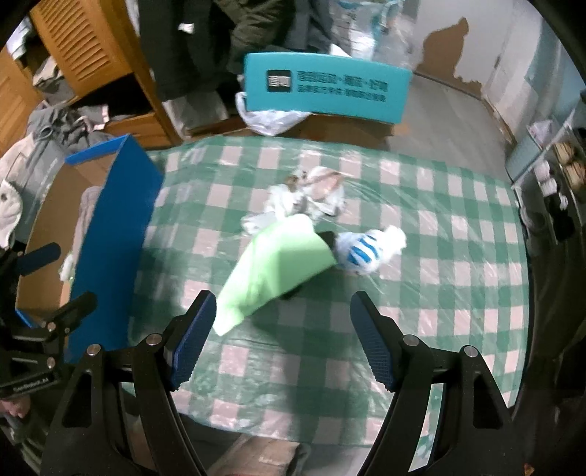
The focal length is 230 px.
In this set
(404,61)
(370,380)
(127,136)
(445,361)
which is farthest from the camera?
(404,61)

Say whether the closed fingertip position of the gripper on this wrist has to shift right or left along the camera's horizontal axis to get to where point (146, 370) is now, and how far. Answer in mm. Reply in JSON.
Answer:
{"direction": "left", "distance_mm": 47}

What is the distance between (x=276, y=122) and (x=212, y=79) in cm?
22.3

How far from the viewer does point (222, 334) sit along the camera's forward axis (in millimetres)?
240

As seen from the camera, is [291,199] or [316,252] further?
[291,199]

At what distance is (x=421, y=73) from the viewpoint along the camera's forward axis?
101.5 cm

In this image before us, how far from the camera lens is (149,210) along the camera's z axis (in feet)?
1.000

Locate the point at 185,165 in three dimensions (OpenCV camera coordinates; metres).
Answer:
(-0.158, -0.116, 0.329)

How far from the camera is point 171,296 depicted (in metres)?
0.251

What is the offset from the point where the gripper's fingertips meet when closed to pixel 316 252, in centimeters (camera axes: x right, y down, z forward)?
(3.1, -2.1, 9.3)

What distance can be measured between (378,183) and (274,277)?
19.8cm

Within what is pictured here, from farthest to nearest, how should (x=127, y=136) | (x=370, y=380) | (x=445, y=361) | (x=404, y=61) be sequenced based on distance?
(x=404, y=61)
(x=127, y=136)
(x=370, y=380)
(x=445, y=361)

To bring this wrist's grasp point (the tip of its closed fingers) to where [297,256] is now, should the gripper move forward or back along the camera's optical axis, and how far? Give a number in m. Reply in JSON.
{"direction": "forward", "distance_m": 0.097}

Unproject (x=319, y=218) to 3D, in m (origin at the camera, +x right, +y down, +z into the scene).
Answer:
(0.046, -0.023, 0.290)

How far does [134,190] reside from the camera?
0.264 meters

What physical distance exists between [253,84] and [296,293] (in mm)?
416

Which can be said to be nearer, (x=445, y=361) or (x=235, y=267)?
(x=445, y=361)

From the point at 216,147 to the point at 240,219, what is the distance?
5.17 inches

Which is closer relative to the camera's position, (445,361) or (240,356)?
(445,361)

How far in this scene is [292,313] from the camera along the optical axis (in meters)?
0.252

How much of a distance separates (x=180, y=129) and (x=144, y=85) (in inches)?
9.03

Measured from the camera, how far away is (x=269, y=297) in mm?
232

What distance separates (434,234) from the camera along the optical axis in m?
0.269

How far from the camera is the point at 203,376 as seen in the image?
216 millimetres

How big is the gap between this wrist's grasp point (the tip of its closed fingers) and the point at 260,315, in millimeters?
137

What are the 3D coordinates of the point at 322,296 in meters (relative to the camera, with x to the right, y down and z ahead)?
(0.046, 0.071, 0.259)

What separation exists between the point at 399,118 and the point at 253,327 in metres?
0.492
